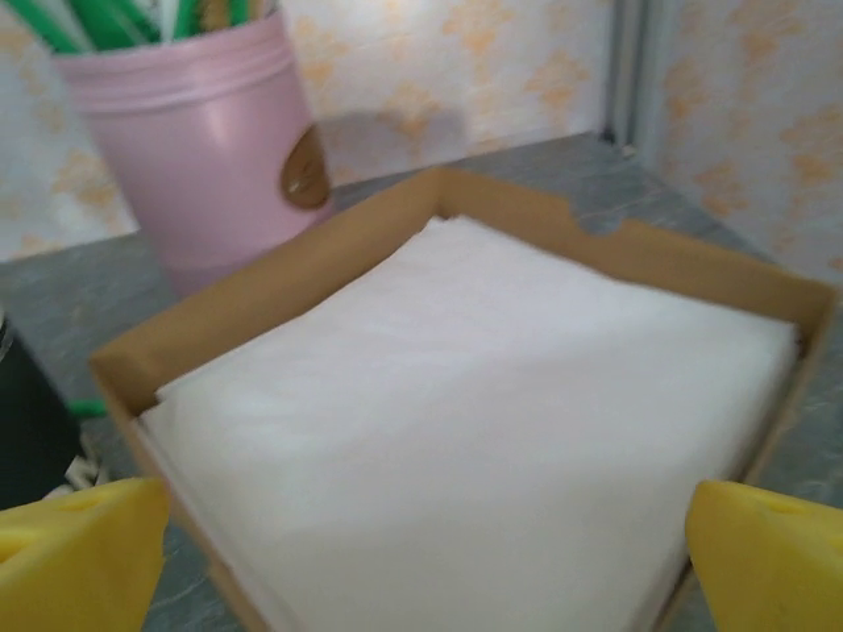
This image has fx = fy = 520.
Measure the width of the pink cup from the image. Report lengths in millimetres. 94
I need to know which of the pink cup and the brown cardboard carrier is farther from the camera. brown cardboard carrier
